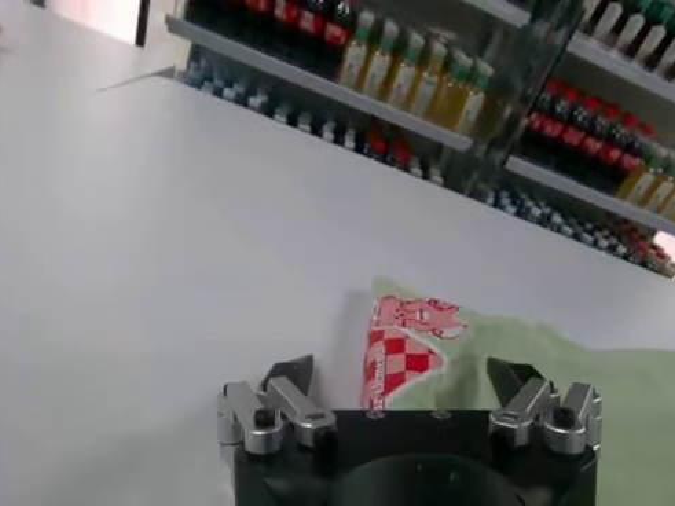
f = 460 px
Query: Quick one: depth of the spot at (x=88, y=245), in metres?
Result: It's 0.262m away.
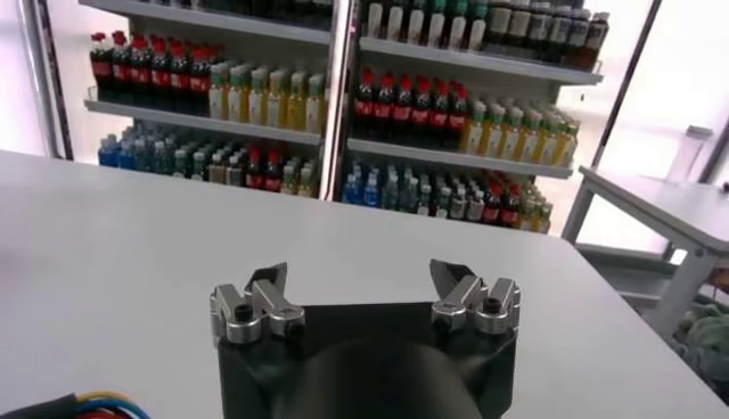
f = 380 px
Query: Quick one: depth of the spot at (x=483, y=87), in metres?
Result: It's 1.677m away.
